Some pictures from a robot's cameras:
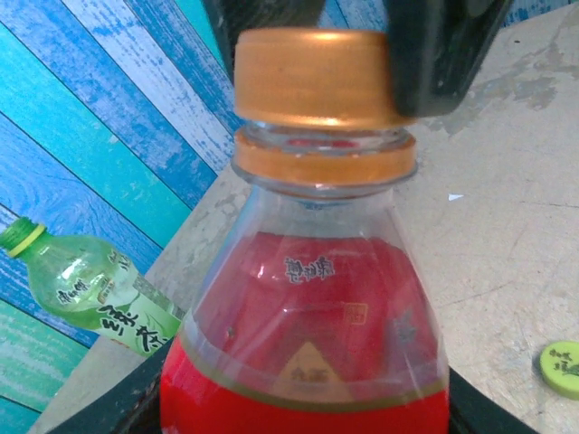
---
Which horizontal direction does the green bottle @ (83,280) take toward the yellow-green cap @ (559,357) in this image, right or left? Right.
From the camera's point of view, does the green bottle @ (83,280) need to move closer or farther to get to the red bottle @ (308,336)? Closer.
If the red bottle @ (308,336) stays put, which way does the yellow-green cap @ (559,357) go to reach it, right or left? Left.
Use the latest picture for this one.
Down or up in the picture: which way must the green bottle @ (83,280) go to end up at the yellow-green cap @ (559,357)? Down.
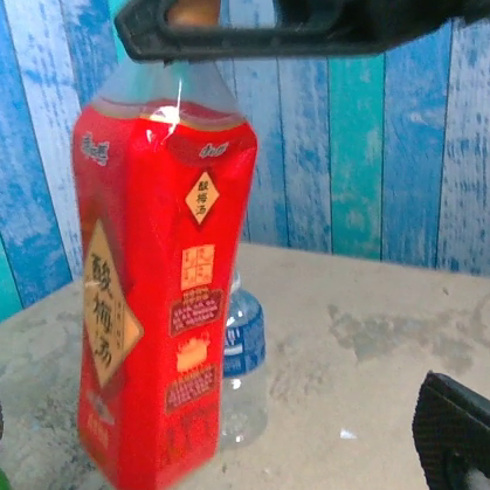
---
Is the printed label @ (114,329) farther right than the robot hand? No.
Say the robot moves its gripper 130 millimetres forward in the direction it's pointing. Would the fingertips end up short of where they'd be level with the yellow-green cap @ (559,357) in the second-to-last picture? No.
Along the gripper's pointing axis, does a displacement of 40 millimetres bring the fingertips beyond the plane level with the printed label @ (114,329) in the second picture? No.
